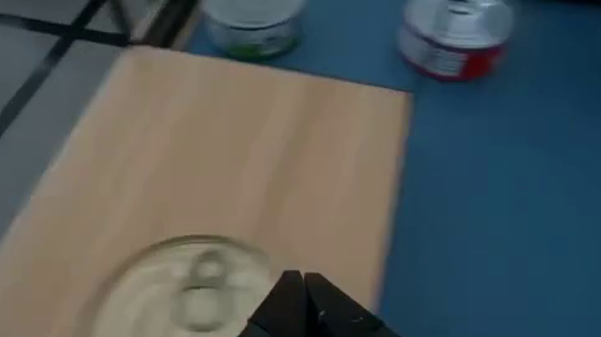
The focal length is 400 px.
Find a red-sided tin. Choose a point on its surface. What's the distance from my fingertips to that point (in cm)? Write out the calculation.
Where the fingertips would meet: pixel (309, 294), depth: about 11.0 cm
Red-sided tin: pixel (456, 30), depth: about 29.1 cm
Forward = object depth - fingertip depth = 29.1 - 11.0 = 18.1 cm
Right of the fingertips: about 12.4 cm
Down from the fingertips: about -16.1 cm
Total distance = sqrt(forward^2 + right^2 + down^2) = sqrt(18.1^2 + 12.4^2 + (-16.1)^2) = 27.2 cm
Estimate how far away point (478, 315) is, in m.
0.23
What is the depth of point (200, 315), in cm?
15.2
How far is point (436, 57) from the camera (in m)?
0.30
